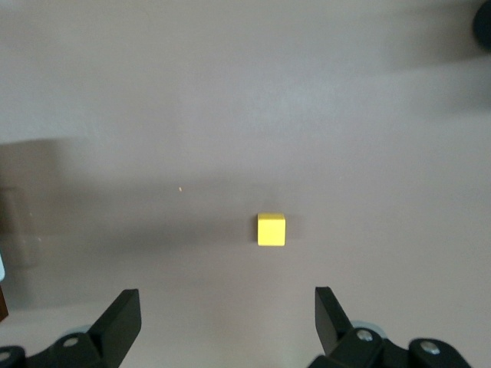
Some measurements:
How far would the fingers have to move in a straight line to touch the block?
37.8 cm
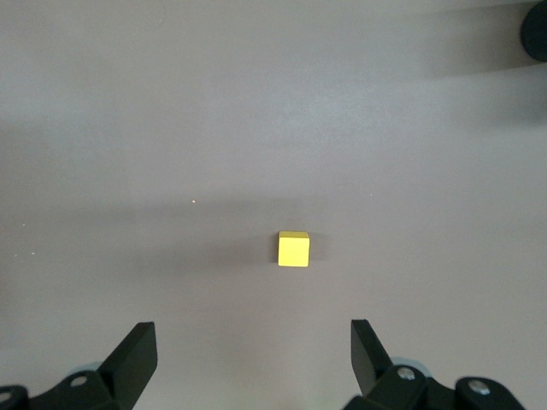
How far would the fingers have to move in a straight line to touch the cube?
37.9 cm
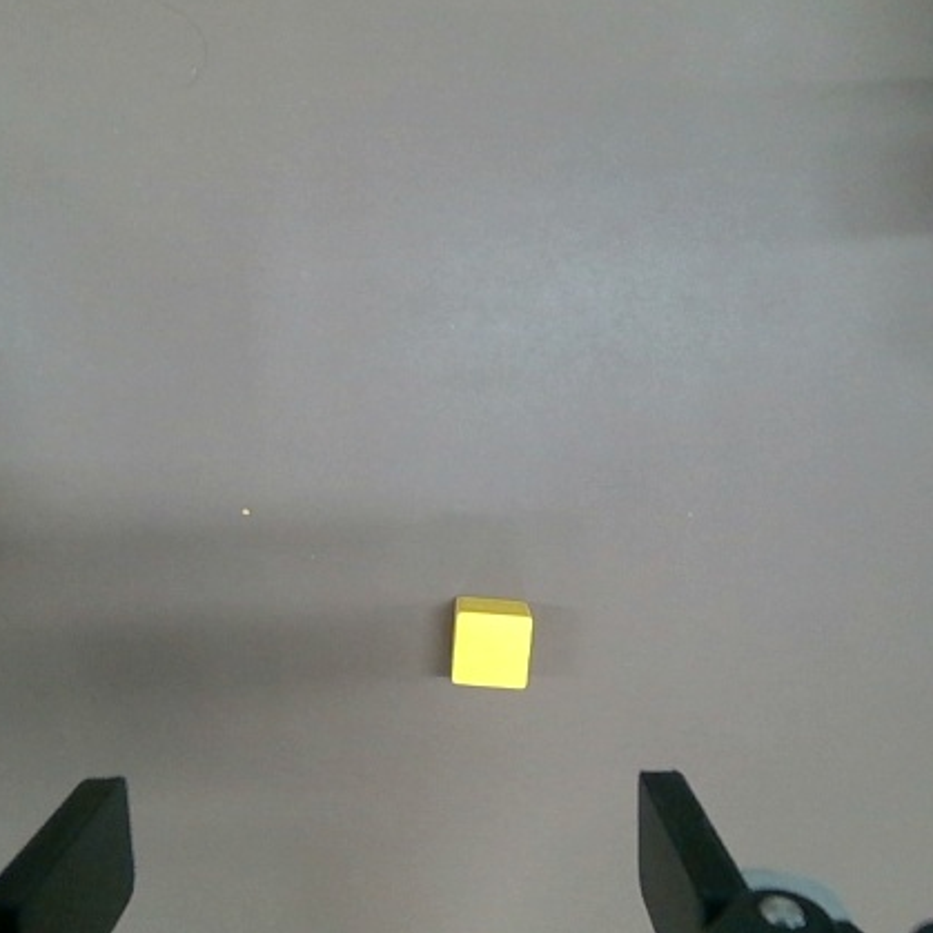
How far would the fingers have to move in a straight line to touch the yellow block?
40.0 cm
